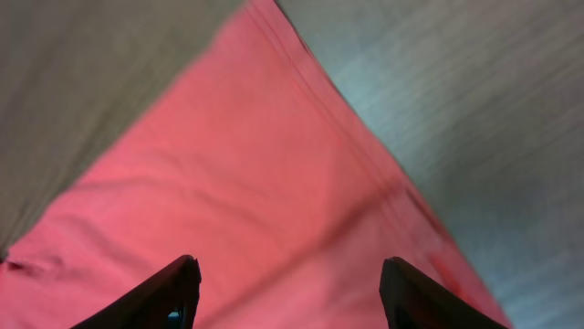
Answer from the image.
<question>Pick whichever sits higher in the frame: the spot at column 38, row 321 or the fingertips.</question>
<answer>the fingertips</answer>
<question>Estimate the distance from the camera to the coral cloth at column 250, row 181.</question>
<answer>22.8cm</answer>
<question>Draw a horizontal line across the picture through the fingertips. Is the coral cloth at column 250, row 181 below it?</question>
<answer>no</answer>
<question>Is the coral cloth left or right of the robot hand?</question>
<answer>left</answer>
